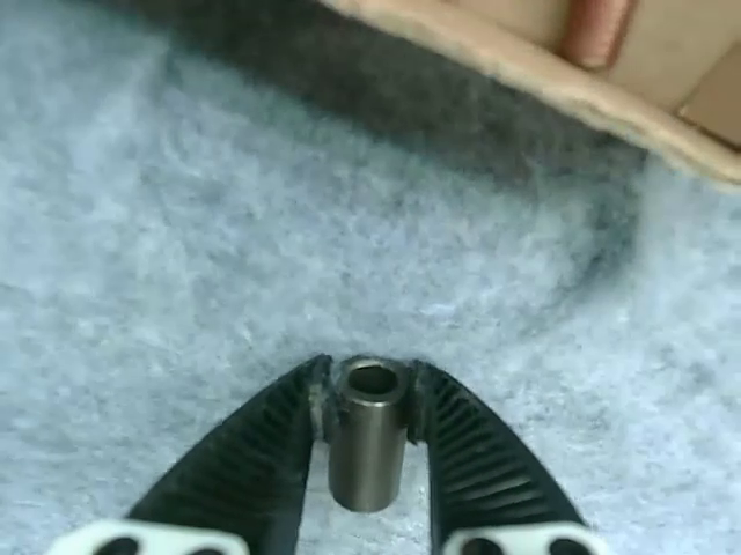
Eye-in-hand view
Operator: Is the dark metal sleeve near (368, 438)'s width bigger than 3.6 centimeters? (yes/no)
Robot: no
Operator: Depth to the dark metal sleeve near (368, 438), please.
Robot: It's roughly 4.4 inches from the lens.
